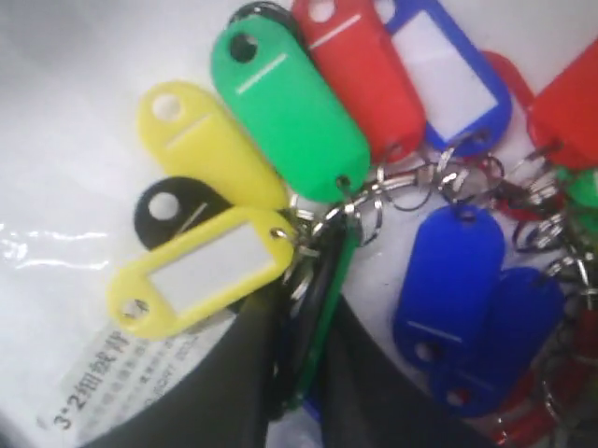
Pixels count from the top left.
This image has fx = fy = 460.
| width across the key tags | 0.021 meters |
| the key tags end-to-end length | 0.042 meters |
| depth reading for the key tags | 0.106 meters |
